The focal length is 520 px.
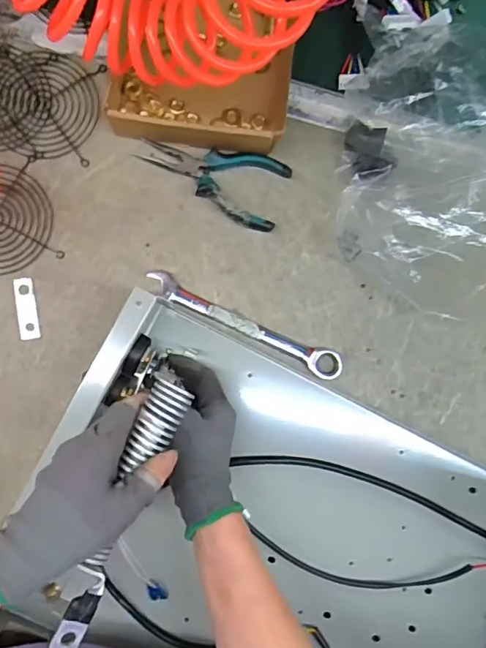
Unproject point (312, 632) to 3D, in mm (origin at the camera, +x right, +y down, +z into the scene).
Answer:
(67, 298, 498)

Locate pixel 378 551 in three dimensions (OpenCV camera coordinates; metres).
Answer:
(0.136, 0.229, 0.519)

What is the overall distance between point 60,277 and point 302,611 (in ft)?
1.345

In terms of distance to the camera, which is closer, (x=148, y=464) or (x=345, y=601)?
(x=148, y=464)

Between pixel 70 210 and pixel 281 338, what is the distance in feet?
0.837

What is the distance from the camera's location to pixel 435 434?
545mm

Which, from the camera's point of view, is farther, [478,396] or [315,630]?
[478,396]

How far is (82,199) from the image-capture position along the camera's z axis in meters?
0.535

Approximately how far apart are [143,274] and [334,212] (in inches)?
8.40

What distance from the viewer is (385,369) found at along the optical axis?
21.58 inches

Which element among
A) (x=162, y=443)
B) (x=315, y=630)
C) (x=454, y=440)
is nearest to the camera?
(x=162, y=443)

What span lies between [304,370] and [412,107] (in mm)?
308

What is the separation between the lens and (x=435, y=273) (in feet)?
1.836

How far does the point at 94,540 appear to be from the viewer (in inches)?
13.23

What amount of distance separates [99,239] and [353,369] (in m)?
0.300

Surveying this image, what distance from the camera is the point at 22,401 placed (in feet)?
1.689

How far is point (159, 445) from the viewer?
38.8 centimetres

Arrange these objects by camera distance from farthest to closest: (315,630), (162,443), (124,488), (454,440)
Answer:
(454,440)
(315,630)
(162,443)
(124,488)

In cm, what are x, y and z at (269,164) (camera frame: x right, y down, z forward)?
(2.8, -16.6, 53.6)

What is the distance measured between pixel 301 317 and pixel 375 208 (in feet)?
0.463

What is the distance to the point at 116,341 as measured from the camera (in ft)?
1.474

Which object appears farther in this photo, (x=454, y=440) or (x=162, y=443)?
(x=454, y=440)

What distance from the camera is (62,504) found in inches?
12.84
